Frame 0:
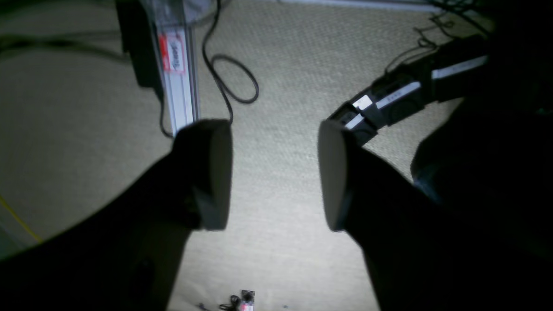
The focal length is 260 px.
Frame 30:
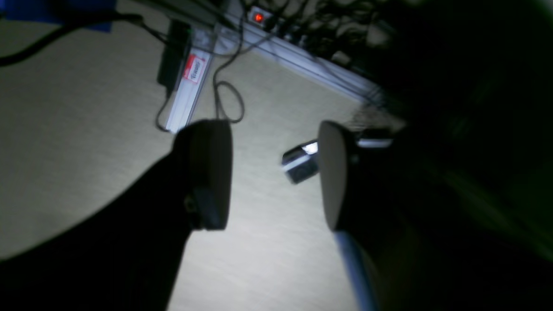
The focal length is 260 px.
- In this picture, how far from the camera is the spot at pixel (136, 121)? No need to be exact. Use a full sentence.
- From the viewpoint of this photo, the spot at pixel (136, 121) is 35in away.
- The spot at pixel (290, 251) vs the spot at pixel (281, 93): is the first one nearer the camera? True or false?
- false
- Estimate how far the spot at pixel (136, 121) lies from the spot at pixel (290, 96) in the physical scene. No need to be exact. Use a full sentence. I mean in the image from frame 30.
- A straight line from the spot at pixel (290, 96) to the spot at pixel (136, 121) would be 21in long.
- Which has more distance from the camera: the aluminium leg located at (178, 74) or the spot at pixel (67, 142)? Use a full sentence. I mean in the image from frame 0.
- Of the spot at pixel (67, 142) and the aluminium leg located at (178, 74), the more remote from the camera is the spot at pixel (67, 142).
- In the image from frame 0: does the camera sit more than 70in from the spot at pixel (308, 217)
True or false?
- false
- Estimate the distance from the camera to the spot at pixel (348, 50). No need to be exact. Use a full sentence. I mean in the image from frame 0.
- The distance between the lens and the spot at pixel (348, 50) is 24in.
